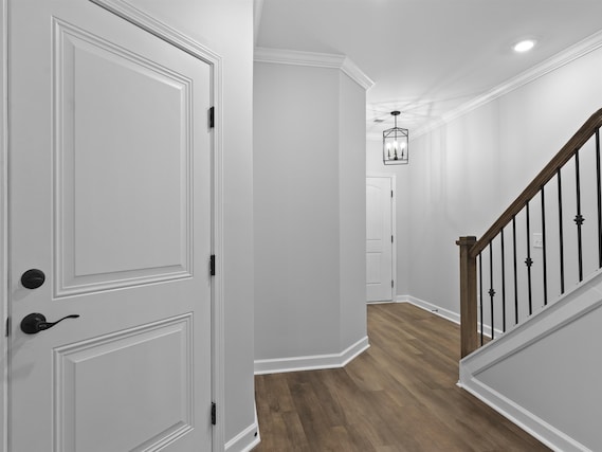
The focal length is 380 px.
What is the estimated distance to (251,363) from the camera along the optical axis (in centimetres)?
213

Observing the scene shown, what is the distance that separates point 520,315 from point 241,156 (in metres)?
3.16

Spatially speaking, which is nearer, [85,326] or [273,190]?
[85,326]

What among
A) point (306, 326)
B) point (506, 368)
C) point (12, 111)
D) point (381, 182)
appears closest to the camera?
point (12, 111)

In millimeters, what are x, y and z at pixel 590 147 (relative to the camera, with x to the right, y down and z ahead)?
(2311, -624, 2961)

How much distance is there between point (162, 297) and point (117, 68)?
0.92 m

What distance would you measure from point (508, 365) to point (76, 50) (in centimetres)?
274

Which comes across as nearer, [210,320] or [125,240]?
[125,240]

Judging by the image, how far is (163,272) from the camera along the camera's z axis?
1640mm

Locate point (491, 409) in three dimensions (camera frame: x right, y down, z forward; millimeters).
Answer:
(1241, 1192, 2441)

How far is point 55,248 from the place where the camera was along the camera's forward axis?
129cm

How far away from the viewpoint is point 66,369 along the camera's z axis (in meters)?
1.31

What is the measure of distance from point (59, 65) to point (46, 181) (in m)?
0.39

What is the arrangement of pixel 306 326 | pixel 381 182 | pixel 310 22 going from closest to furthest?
pixel 310 22
pixel 306 326
pixel 381 182

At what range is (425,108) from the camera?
4744 mm

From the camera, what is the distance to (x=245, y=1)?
2.08m

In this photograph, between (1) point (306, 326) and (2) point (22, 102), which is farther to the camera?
(1) point (306, 326)

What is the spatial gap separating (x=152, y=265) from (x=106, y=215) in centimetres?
28

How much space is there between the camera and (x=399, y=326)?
4554 millimetres

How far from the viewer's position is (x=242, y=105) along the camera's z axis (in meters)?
2.07

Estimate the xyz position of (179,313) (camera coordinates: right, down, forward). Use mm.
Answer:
(-536, 388, 1701)

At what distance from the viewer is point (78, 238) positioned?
53.1 inches

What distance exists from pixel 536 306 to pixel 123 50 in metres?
3.79
